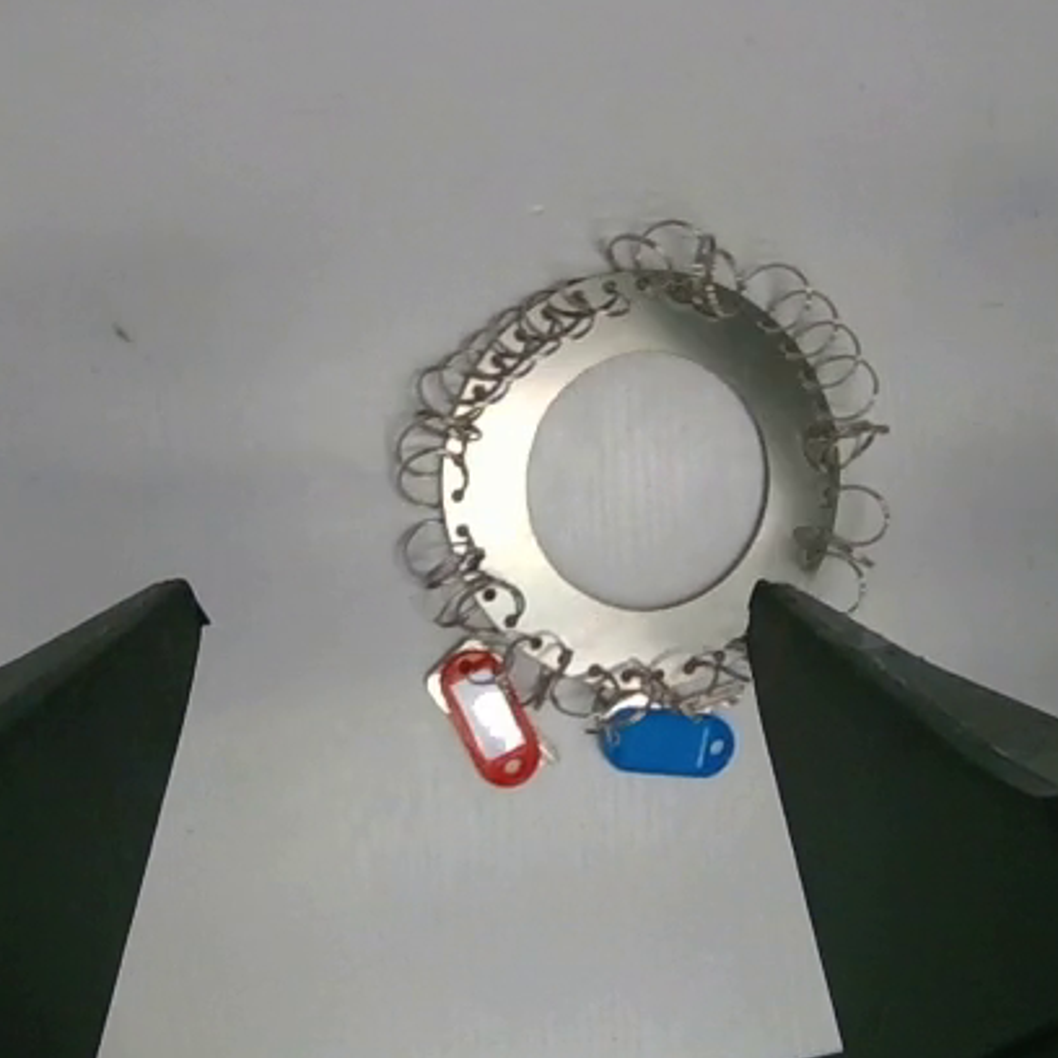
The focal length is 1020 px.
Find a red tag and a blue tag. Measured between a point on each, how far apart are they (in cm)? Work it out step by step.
Red tag: at (493, 727), depth ≈ 33.0 cm
Blue tag: at (672, 745), depth ≈ 34.2 cm
Offset in the image plane ≈ 6.1 cm
Depth offset = 34.2 - 33.0 = 1.2 cm
Straight-line distance = sqrt(offset in the image plane^2 + depth offset^2) = sqrt(6.1^2 + 1.2^2) = 6.2 cm
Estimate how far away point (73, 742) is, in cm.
10.6
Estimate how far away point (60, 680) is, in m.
0.104
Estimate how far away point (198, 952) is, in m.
0.317
